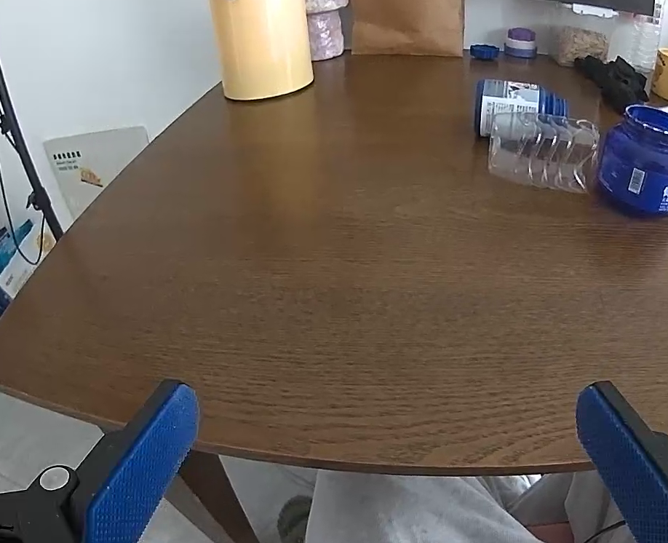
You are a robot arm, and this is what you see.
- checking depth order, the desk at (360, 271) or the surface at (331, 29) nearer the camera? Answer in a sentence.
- The desk at (360, 271) is the nearer one.
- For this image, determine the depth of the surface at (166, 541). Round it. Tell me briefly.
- 86 centimetres.
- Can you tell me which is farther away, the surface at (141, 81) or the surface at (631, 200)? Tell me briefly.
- The surface at (141, 81).
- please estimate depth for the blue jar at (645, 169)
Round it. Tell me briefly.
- 29 centimetres from the camera.
